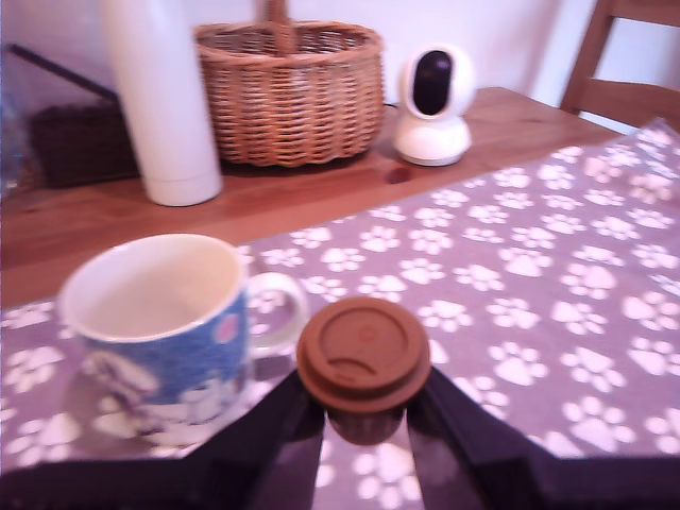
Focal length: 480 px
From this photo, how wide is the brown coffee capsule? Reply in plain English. It's about 2.9 centimetres across.
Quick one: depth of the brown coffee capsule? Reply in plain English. Estimated at 10.9 centimetres.
